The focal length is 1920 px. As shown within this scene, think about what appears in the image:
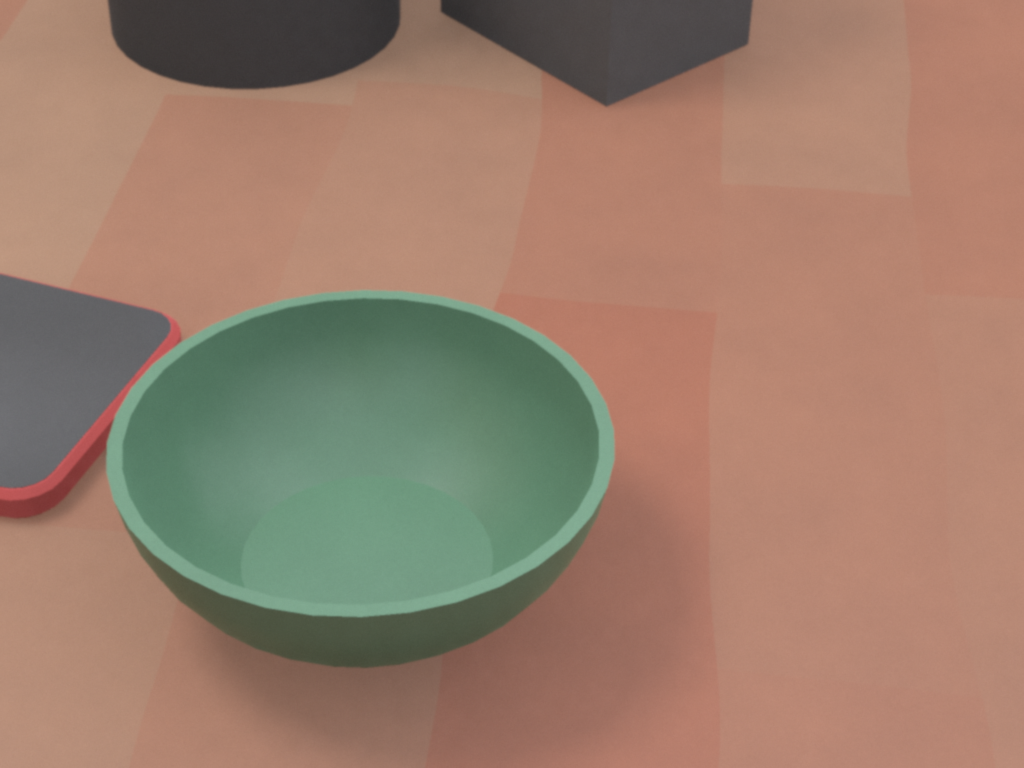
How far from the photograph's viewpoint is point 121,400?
16.91 inches

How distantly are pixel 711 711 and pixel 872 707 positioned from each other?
1.23 inches

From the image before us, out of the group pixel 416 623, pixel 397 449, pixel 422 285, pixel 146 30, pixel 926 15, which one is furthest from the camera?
pixel 926 15

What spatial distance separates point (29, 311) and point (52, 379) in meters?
0.028

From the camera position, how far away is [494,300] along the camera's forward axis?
1.557 feet

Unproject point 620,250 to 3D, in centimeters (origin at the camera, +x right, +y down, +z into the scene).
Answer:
(2.8, -3.4, 49.3)

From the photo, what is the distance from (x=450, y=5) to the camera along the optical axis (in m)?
0.587

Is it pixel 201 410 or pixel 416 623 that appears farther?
pixel 201 410

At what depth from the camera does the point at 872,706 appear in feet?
1.218

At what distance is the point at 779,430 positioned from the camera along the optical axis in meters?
0.437

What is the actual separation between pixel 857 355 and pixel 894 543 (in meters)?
0.066

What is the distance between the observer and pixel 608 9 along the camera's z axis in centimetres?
53.0

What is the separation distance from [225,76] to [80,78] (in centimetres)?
4.3

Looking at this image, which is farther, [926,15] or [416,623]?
[926,15]

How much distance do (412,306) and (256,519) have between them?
56mm

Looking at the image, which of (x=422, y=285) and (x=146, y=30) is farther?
(x=146, y=30)

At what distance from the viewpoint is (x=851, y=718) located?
0.369 metres

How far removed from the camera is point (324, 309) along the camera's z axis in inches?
16.20

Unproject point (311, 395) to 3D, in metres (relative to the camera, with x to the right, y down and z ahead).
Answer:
(-0.043, 0.002, 0.416)

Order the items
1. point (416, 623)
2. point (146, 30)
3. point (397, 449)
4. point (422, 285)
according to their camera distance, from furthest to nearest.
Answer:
point (146, 30) > point (422, 285) > point (397, 449) > point (416, 623)

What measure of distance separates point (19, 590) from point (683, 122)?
0.794 feet

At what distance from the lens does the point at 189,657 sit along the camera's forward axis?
0.378 m

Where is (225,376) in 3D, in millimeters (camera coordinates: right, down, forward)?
(-60, -2, 405)
